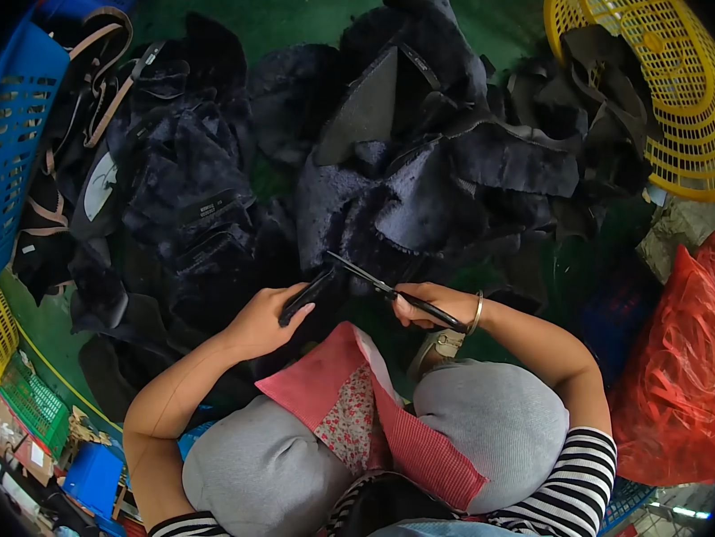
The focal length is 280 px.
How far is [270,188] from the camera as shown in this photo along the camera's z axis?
0.430m

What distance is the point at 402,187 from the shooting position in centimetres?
33.3

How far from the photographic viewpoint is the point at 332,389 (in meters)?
0.358

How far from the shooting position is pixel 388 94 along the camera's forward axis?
0.965 ft

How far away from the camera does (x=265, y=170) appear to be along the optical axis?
42.4 cm

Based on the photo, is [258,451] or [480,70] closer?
[258,451]

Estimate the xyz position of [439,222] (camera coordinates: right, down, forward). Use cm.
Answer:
(11.8, -6.6, 38.5)

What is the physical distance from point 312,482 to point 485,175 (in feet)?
1.321

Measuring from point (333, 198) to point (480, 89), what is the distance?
27.6cm

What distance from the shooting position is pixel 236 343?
27.3 cm

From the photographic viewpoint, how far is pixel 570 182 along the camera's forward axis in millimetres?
380

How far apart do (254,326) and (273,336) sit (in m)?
0.024

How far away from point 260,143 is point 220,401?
663 millimetres

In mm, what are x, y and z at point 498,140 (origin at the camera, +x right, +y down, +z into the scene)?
(194, -178, 314)

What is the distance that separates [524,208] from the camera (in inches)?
14.75

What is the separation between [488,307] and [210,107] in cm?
44.0

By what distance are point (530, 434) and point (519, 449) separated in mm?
15

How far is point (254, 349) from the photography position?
0.916 feet

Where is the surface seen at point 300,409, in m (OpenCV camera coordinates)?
(-0.065, 0.158, 0.278)
